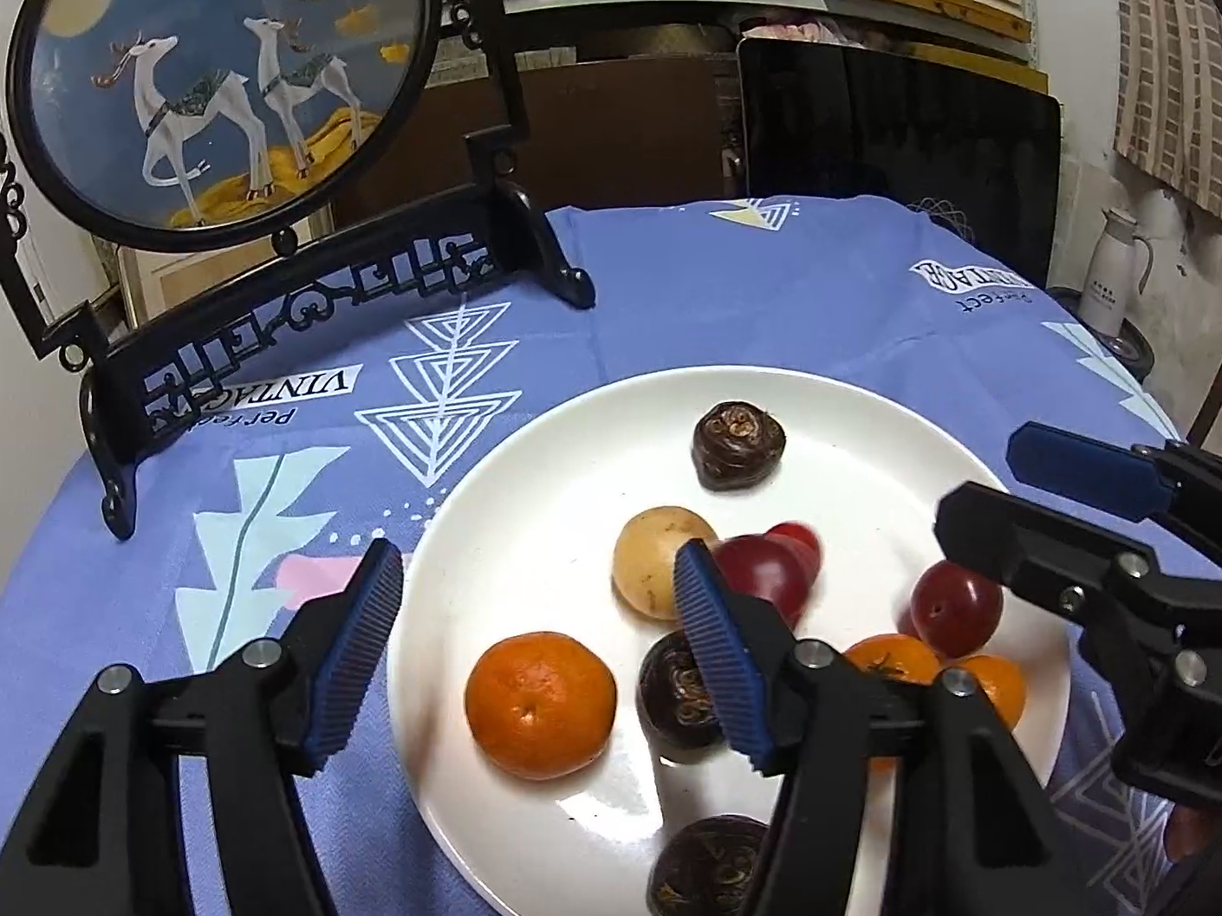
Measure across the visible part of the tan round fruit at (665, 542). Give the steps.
Physical span ≈ 4.0 cm
Opposite edges: (631, 606), (684, 508)
Span in the image = √((684 - 631)² + (606 - 508)²) = 111 px
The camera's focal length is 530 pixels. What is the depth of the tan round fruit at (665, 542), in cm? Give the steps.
Distance = focal length × physical span / span in the image = 530 × 4.0 / 111 = 19.1 cm
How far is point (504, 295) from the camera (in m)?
0.431
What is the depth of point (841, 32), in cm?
82.9
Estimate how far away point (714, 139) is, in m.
0.952
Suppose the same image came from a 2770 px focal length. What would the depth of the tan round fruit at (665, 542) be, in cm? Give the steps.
Distance = focal length × physical span / span in the image = 2770 × 4.0 / 111 = 99.8 cm
